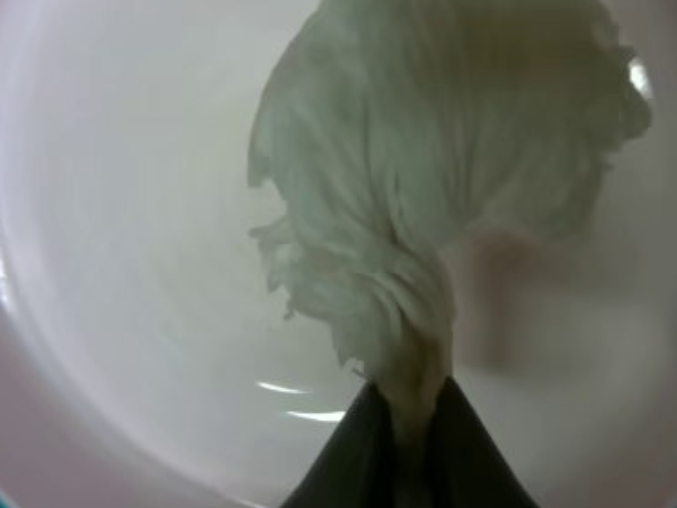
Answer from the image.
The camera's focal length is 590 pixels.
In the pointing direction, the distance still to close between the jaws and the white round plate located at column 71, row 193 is 5.1 centimetres.
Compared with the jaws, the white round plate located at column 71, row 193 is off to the left.
